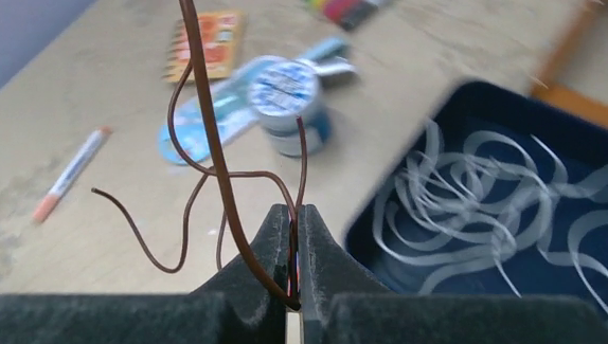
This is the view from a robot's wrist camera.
foreground pick, the point at column 76, row 60 vs the point at column 88, row 181	the point at column 88, row 181
estimated depth of the point at column 465, row 160	15.6 in
estimated 3D distance, the point at column 440, row 228 to the point at column 360, row 249	2.7 in
estimated depth of the point at column 421, row 154	15.0 in
the point at column 360, row 249 camera range	14.7 in
farther object (the point at column 440, row 228 | the point at column 107, row 12)	the point at column 107, row 12
line length the point at column 88, row 181 to the point at column 107, row 12	10.7 in
